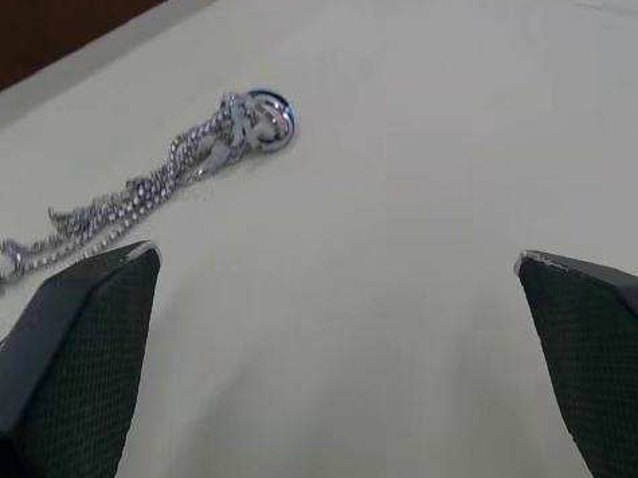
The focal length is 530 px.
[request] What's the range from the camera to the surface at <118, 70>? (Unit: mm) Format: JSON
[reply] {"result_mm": 202}
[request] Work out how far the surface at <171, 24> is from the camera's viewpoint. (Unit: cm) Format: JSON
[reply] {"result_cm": 22.6}
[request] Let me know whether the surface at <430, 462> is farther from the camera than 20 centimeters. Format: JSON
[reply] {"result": false}
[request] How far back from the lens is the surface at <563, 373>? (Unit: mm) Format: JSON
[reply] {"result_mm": 87}
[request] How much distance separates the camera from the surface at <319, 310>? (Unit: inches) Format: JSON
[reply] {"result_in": 5.1}
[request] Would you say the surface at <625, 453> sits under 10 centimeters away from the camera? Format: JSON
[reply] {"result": true}
